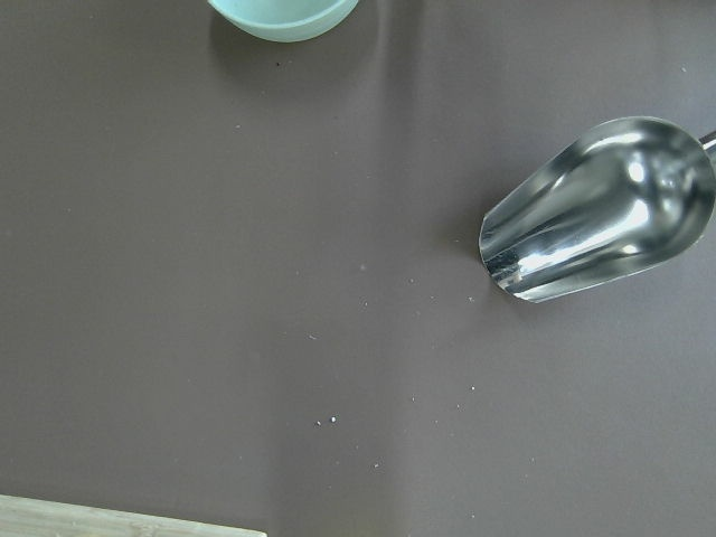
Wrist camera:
Check whether the distance from the camera to point (x=544, y=148) exceeds 300 millimetres. -> Yes.
Check whether the distance from the camera to point (x=637, y=511) exceeds 800 millimetres. -> No.
Check whether the distance from the camera to point (x=13, y=330) exceeds 240 millimetres. -> Yes.
Check whether the distance from the camera to point (x=99, y=435) exceeds 650 millimetres. -> No.
Check whether the distance from the camera to point (x=368, y=140) exceeds 240 millimetres. -> Yes.
